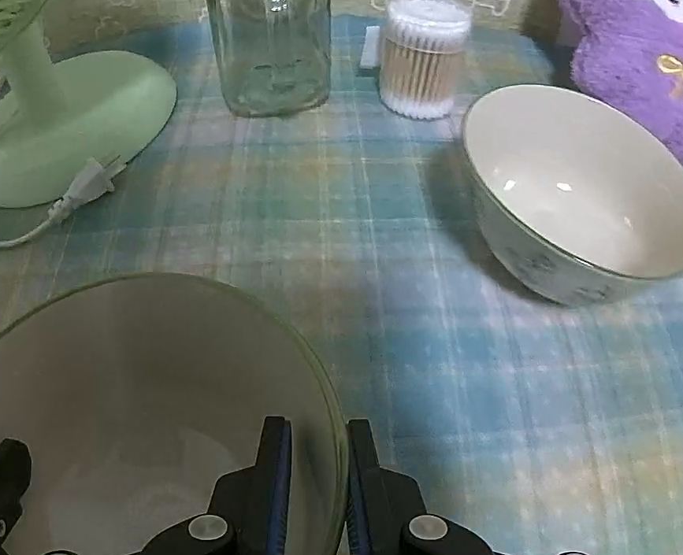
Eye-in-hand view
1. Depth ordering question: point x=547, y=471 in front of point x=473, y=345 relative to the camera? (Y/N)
Y
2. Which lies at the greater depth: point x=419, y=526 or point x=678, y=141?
Point x=678, y=141
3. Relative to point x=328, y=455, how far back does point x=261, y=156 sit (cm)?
~19.1 cm
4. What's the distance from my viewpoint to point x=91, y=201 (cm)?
~27.3 cm
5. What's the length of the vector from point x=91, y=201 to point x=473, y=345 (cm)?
~23.8 cm
